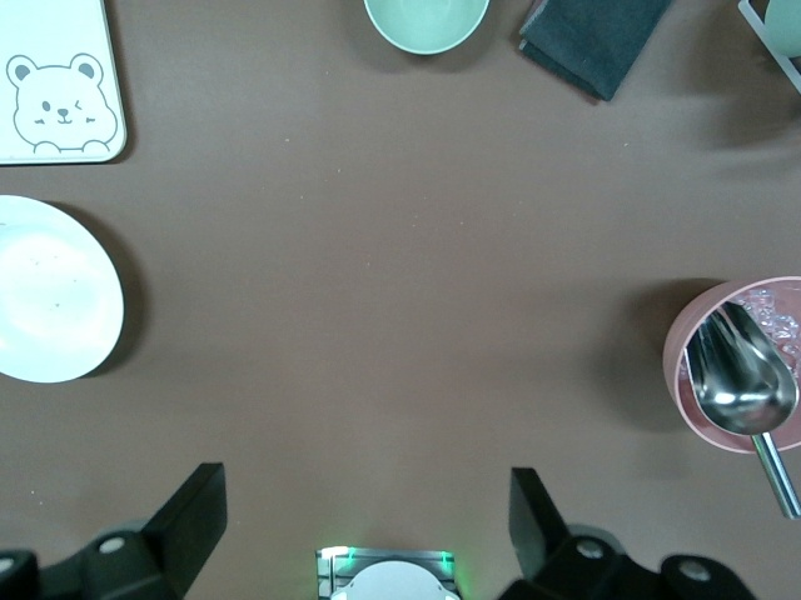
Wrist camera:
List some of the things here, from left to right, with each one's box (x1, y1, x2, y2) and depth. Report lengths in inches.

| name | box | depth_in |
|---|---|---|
| white bear tray | [0, 0, 126, 164] | 20.8 |
| white plate | [0, 195, 124, 382] | 23.3 |
| dark teal cloth | [521, 0, 671, 101] | 19.2 |
| pink cup | [663, 276, 801, 452] | 19.9 |
| metal spoon | [686, 302, 801, 519] | 20.9 |

